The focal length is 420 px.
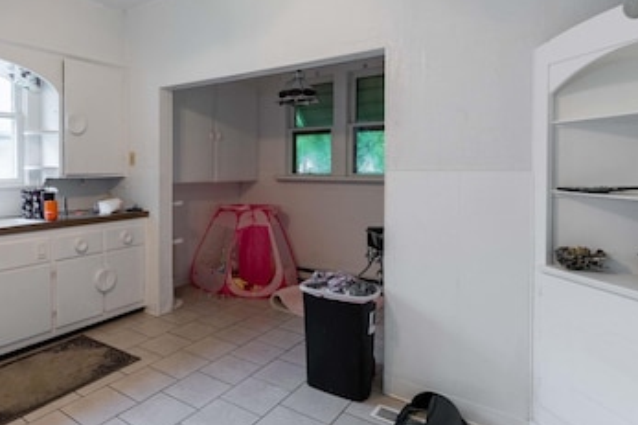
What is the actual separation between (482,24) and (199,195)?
3323 millimetres

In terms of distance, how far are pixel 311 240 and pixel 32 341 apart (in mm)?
3036

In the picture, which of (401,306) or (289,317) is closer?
(401,306)

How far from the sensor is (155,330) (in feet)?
10.7

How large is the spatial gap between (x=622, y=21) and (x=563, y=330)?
128cm

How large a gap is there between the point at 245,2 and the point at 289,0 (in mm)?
385

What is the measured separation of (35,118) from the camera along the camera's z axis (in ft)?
10.4

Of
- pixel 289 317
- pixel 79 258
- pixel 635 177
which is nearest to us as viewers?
pixel 635 177

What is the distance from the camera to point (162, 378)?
2.58 meters

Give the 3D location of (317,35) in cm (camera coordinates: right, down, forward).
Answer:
(-4, -114, 260)

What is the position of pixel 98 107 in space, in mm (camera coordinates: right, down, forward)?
(-1971, -926, 3274)

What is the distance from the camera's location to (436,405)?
2.34 metres

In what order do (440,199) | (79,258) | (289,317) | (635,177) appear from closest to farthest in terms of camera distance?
(635,177) < (440,199) < (79,258) < (289,317)

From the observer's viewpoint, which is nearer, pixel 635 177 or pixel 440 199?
pixel 635 177

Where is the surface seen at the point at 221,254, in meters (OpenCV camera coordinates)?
(-1.20, 0.47, 4.78)

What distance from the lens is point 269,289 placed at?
14.4 feet

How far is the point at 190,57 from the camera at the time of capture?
3.13 m

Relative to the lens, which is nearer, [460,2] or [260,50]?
[460,2]

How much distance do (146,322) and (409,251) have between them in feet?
7.36

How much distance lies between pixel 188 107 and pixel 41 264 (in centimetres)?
207

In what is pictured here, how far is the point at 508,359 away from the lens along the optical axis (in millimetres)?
2377

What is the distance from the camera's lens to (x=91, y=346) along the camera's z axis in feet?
9.39

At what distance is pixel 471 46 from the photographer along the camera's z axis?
2.27 m
